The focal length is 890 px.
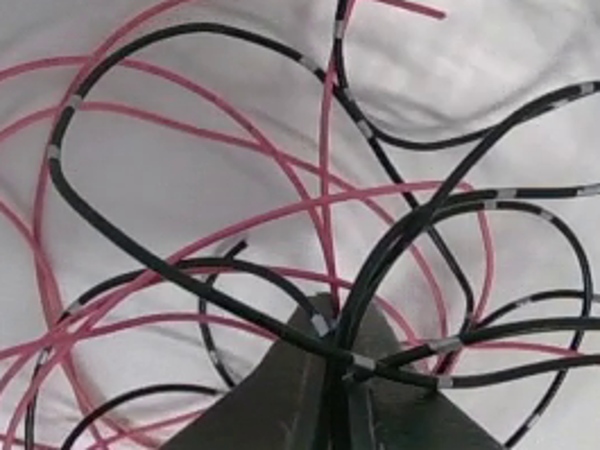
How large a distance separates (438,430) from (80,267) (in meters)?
0.083

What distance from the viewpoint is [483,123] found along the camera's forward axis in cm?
15.5

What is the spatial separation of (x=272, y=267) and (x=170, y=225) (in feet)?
0.063

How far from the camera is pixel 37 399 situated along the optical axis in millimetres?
161

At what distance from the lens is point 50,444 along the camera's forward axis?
0.546ft

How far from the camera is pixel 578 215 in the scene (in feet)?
0.544

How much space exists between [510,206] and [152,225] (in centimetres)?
6.4

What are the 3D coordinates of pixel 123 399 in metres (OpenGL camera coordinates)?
(-0.033, -0.032, -0.162)

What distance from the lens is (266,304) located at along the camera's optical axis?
15.7 cm

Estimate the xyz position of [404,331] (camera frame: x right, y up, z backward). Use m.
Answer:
(0.019, -0.021, -0.167)

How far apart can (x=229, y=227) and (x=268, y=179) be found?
1.1 centimetres

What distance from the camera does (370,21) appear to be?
0.469 ft

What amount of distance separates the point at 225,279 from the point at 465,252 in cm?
4.3

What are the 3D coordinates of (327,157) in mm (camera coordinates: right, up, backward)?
(4, 11, -151)

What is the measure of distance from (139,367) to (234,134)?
0.150 ft

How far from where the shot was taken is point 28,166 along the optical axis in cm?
14.5

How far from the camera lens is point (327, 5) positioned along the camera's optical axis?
0.141 meters

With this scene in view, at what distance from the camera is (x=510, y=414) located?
0.570 ft
